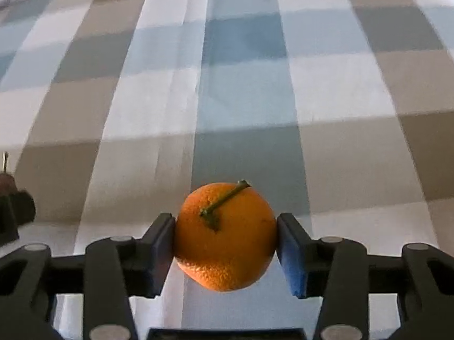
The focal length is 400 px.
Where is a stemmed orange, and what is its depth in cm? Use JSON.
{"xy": [225, 236], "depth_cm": 12.0}
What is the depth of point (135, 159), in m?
0.23
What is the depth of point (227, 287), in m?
0.12
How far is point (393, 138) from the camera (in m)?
0.22
